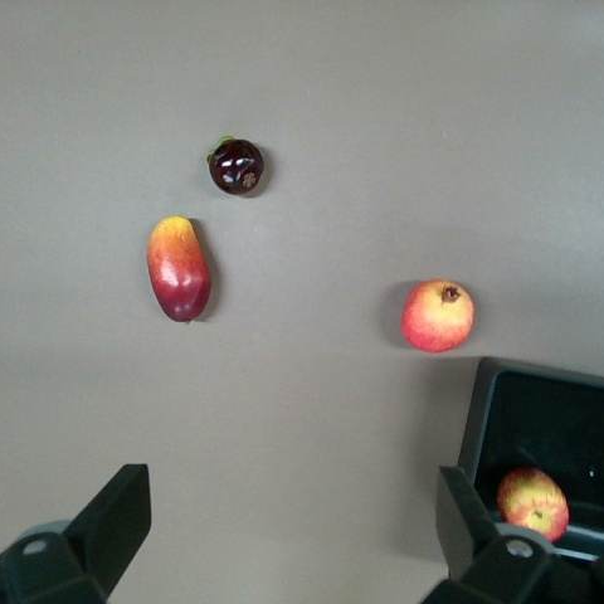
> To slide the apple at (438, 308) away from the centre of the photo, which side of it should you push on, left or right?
left
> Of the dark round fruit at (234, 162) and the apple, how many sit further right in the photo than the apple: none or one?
none
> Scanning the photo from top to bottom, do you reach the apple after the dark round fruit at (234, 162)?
yes
